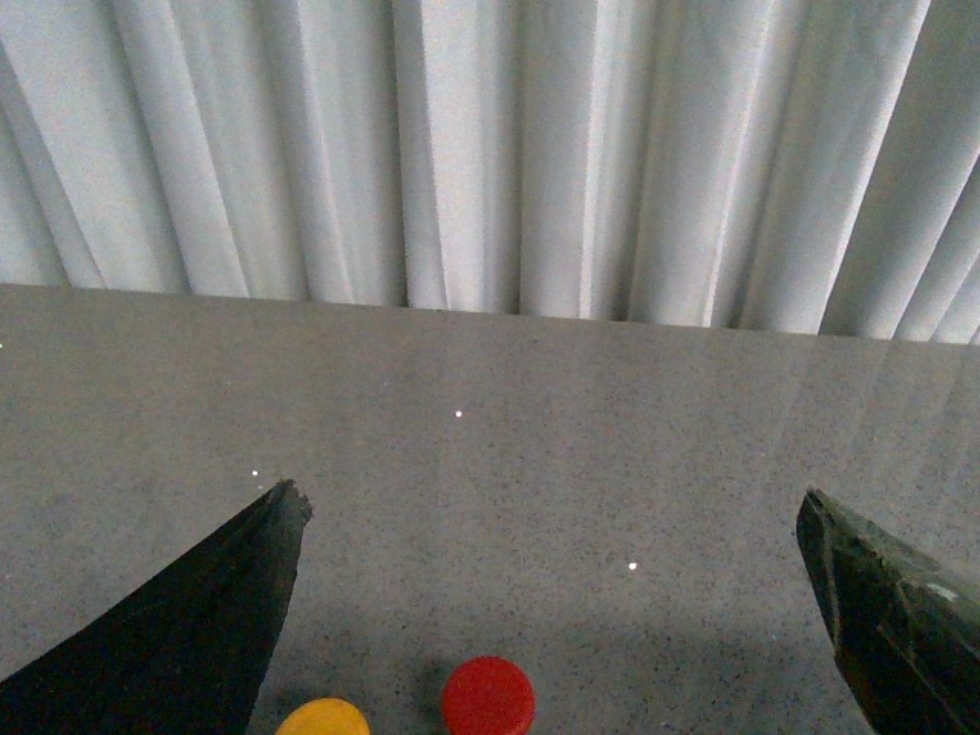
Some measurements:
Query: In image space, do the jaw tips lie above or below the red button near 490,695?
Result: above
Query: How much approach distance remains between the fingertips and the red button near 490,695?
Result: 70 mm
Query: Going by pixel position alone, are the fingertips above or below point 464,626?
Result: above
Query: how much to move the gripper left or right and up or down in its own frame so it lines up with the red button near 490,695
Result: left by 8 mm, down by 164 mm
